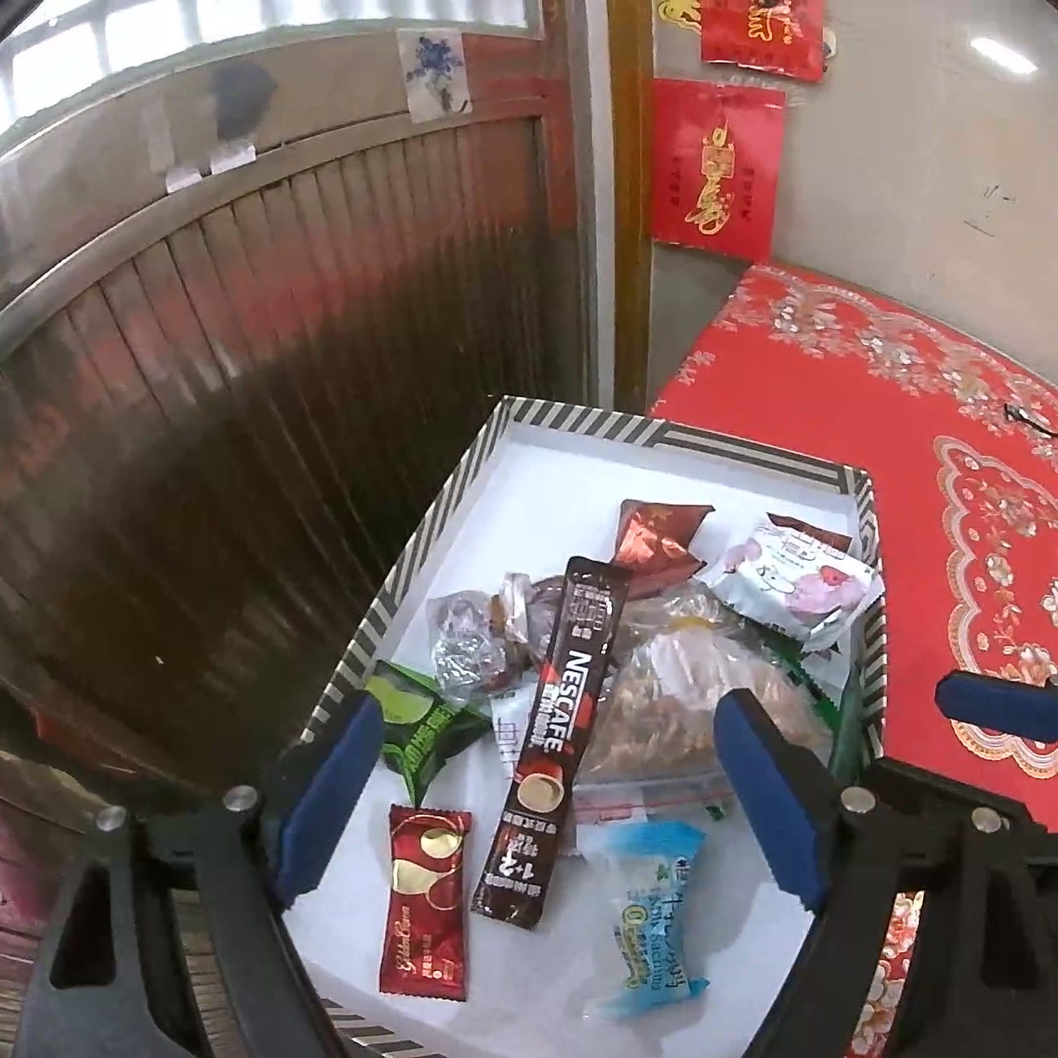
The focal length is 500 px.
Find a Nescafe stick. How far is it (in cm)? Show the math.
Location: (549, 741)
Opposite edges: (524, 734), (585, 750)
Size in pixels = sqrt((585 - 524)^2 + (750 - 734)^2) = 63 px
True size ≈ 2.3 cm
Distance = focal length * true size / size in pixels = 500 * 2.3 / 63 = 18.3 cm
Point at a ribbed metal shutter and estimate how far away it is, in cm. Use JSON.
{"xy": [228, 406], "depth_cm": 24.4}
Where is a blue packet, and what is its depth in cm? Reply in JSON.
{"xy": [649, 911], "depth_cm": 13.7}
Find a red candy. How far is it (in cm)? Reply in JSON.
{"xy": [424, 895], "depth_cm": 15.5}
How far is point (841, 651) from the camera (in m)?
0.211
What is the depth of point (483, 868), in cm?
16.9
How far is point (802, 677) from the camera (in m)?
0.185
